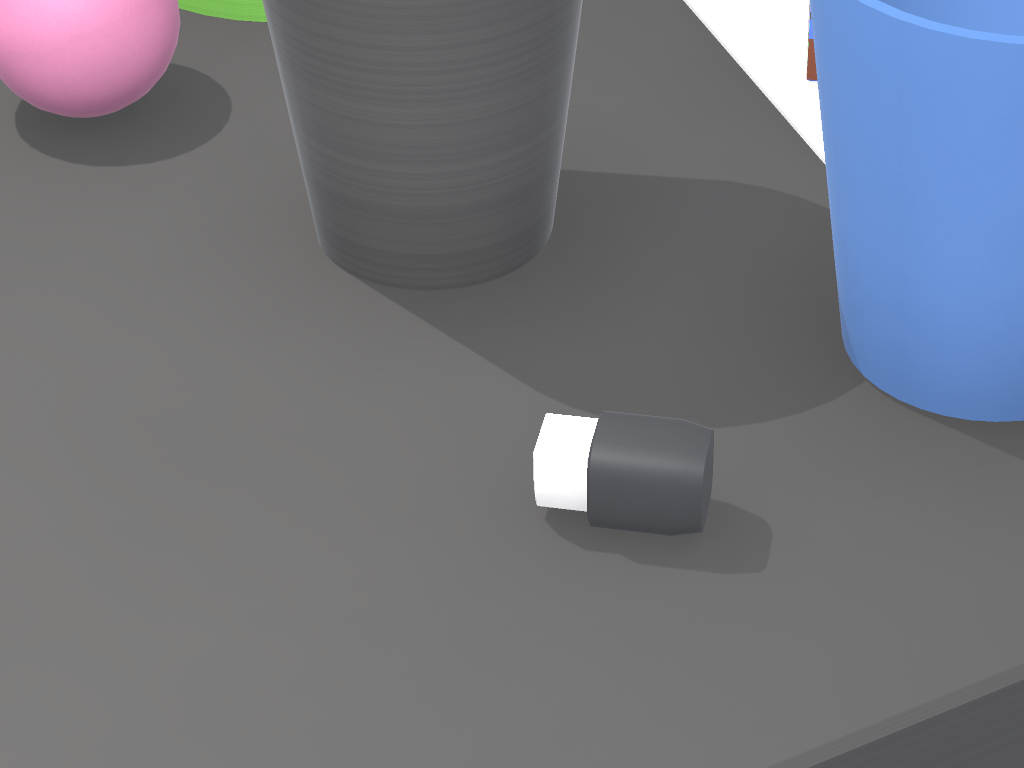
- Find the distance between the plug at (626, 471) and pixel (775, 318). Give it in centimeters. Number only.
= 8.4
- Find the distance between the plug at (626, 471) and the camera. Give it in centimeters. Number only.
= 47.8
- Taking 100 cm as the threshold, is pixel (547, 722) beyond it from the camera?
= No.
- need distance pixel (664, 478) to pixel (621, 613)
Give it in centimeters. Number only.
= 2.7
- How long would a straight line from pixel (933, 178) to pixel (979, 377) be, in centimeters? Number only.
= 5.1
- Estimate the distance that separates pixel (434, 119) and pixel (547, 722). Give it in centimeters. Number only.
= 14.2
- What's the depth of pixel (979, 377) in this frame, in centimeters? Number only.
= 50.6
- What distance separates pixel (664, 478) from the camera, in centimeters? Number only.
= 47.7
